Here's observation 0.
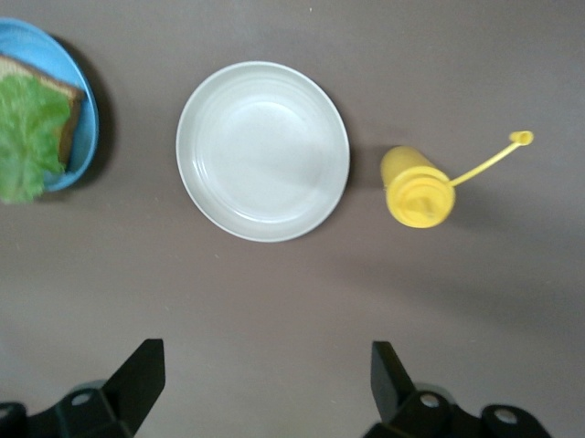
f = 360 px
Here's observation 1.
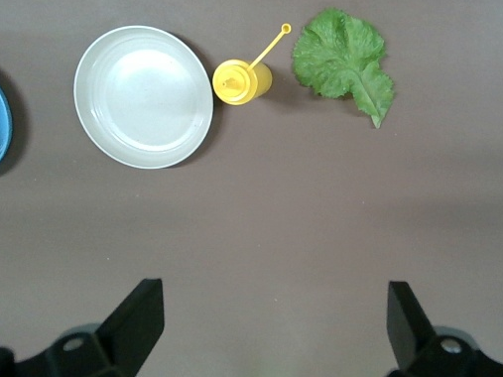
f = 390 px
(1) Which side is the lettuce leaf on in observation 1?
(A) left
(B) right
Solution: (B) right
